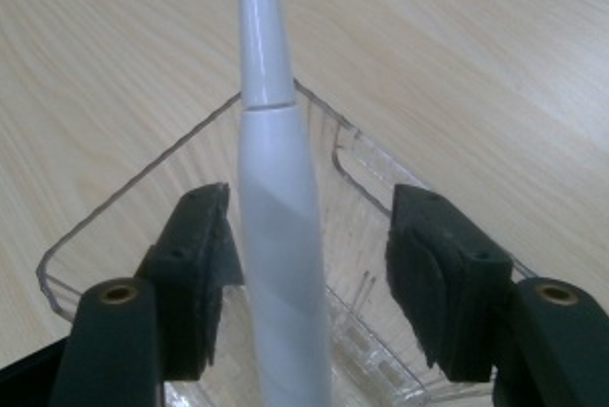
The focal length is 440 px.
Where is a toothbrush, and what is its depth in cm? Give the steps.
Location: (280, 205)
Endpoints: (238, 192), (315, 185)
Apparent size = √((315 − 238)² + (192 − 185)²) = 77 px
Actual size ≈ 1.6 cm
Distance = focal length × actual size / apparent size = 440 × 1.6 / 77 = 9.1 cm
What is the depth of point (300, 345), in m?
0.098
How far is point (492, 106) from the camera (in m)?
0.268
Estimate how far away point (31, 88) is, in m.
0.298
